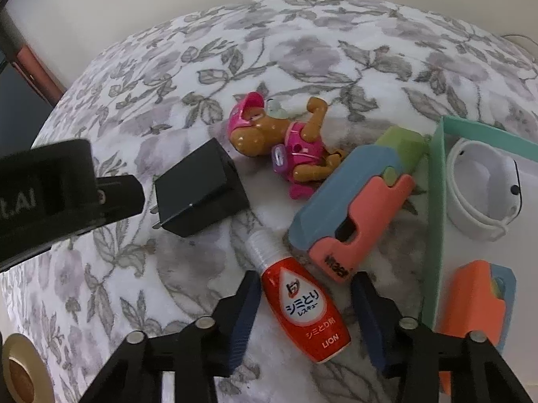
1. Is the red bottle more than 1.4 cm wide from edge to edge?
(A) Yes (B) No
A
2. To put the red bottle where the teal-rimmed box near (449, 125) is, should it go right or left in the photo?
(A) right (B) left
A
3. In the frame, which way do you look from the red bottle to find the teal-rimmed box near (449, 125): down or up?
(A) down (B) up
B
